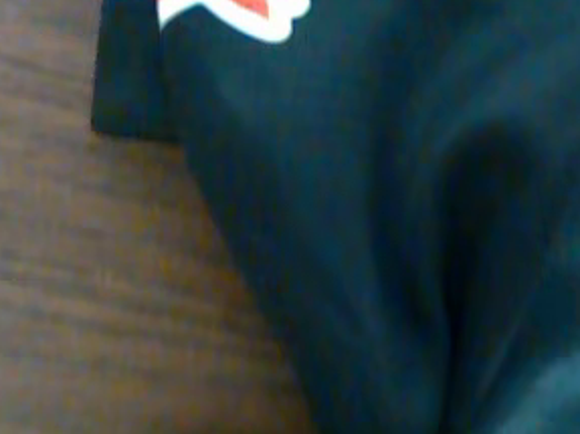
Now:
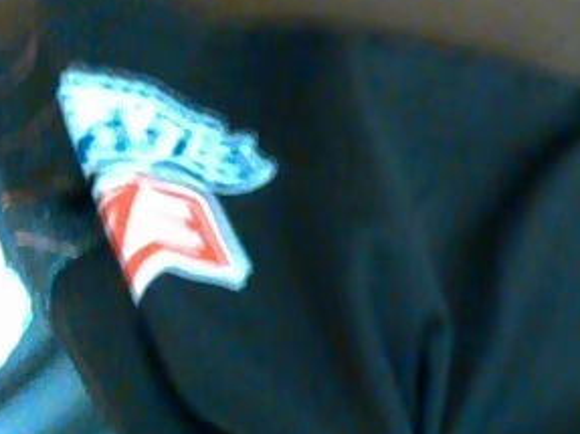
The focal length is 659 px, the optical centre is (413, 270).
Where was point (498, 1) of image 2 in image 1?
out of view
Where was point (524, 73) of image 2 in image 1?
out of view
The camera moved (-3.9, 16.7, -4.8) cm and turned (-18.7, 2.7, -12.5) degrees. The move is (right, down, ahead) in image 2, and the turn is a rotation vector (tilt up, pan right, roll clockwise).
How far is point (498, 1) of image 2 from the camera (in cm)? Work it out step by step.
Same point in image 1: out of view, so can't triangulate
Depth by eye ≈ 20.9 cm
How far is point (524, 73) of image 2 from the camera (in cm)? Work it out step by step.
Same point in image 1: out of view, so can't triangulate
Depth by eye ≈ 22.2 cm
